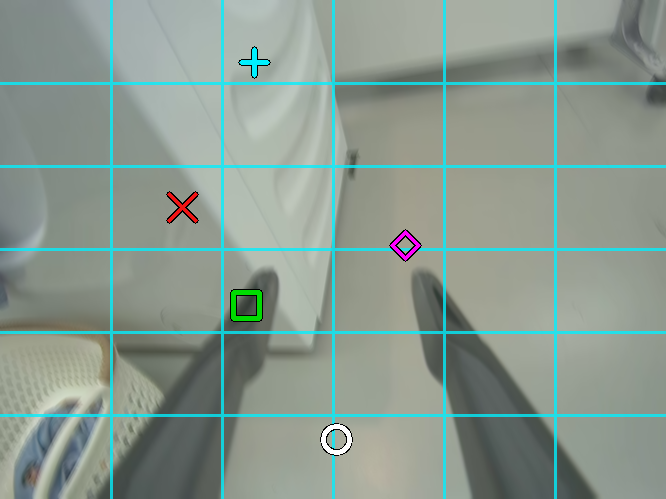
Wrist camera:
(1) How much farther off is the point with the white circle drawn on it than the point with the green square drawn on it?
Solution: Around 273mm
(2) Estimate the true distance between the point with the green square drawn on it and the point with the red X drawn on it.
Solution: Around 179mm
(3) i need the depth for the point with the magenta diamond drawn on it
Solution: Around 550mm
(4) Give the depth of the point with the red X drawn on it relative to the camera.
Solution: Around 246mm
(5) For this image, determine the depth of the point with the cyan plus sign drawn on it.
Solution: Around 325mm
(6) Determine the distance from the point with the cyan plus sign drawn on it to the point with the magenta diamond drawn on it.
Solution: Around 337mm
